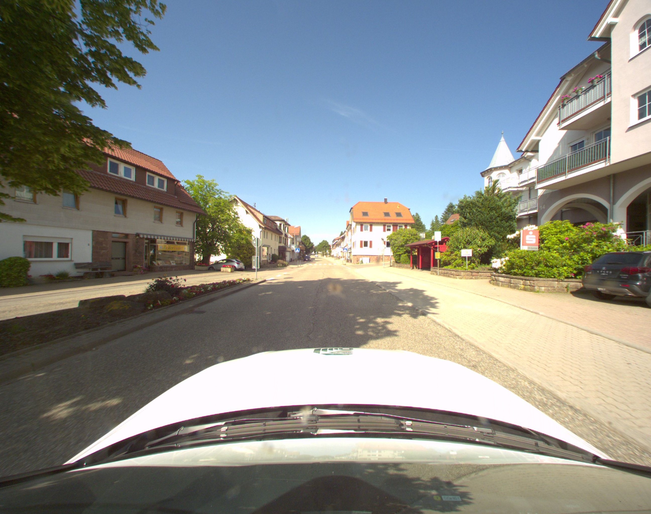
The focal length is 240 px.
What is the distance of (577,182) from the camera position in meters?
13.4

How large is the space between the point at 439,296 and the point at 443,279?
649 cm

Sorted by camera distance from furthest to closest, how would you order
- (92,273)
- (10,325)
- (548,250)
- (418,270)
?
(418,270)
(92,273)
(548,250)
(10,325)

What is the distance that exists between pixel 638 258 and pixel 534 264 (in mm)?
3221

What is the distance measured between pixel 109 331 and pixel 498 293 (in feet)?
38.6

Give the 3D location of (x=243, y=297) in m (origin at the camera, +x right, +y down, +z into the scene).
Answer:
(-3.26, 1.57, 9.15)

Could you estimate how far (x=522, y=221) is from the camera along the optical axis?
25316 mm

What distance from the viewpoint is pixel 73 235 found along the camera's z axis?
1399 cm

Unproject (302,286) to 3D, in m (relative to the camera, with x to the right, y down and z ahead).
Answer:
(-1.43, 1.57, 12.39)

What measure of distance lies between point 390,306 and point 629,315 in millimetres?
5780

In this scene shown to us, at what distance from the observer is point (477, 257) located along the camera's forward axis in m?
15.6

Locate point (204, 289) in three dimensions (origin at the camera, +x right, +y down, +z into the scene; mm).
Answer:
(-4872, 1304, 9426)

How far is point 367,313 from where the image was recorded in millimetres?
6550

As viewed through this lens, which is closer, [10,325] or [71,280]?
[10,325]

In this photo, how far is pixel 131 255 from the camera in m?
17.3

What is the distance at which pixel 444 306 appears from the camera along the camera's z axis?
7195mm

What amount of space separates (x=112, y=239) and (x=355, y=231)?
34.1m

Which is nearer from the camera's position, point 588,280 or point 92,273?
point 588,280

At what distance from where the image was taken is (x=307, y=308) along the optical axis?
7.27 m

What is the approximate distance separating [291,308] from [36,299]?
33.0ft

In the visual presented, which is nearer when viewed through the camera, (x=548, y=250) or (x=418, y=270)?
(x=548, y=250)

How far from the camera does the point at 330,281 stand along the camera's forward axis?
1492 centimetres

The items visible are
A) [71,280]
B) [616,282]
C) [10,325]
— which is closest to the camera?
[10,325]
